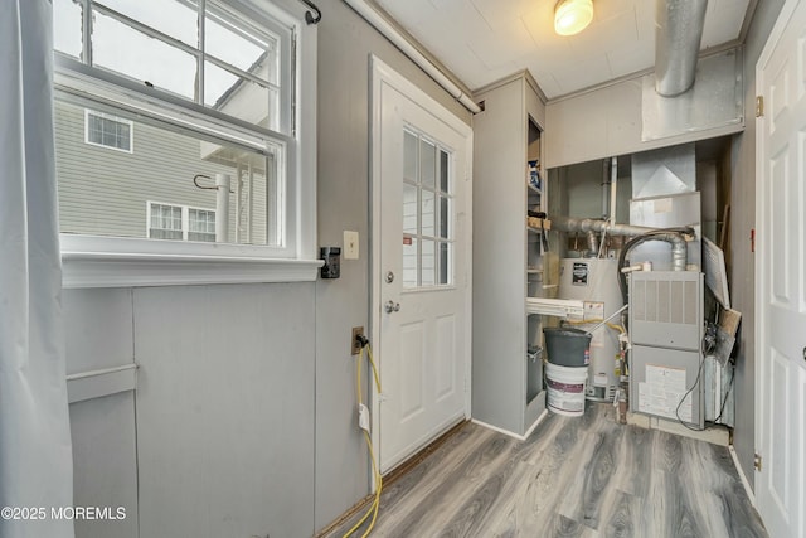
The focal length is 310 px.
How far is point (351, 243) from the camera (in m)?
1.50
